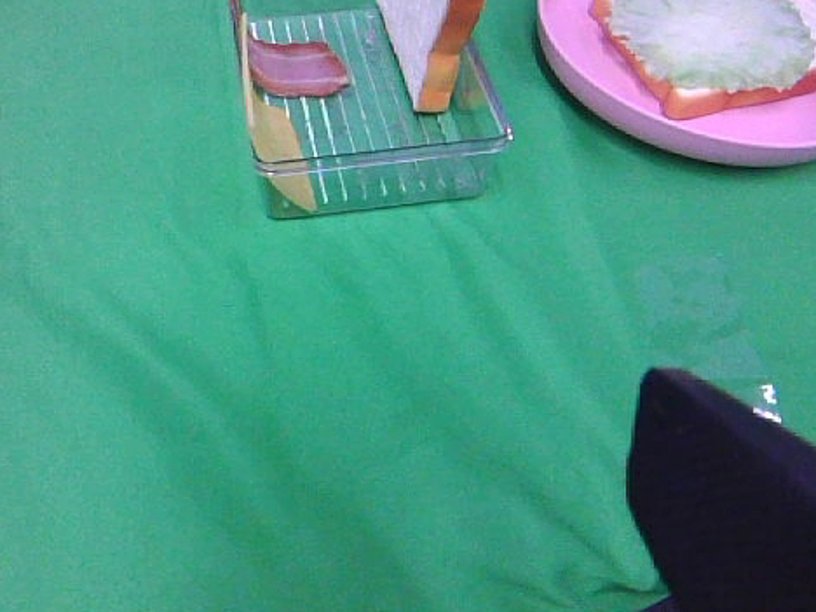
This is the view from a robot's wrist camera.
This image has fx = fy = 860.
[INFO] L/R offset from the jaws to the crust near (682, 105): 22.3 centimeters to the right
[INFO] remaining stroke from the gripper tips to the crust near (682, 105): 37.9 centimeters
